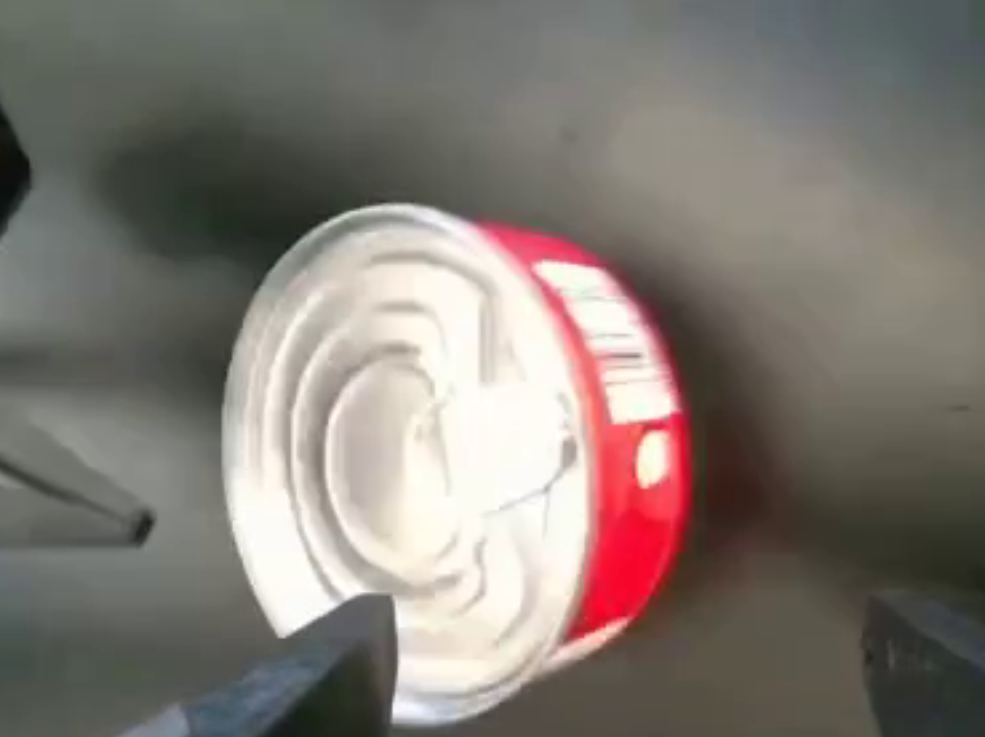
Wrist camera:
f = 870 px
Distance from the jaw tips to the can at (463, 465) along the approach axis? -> 3.9 cm
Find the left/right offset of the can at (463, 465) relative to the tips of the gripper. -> 2.6 cm left
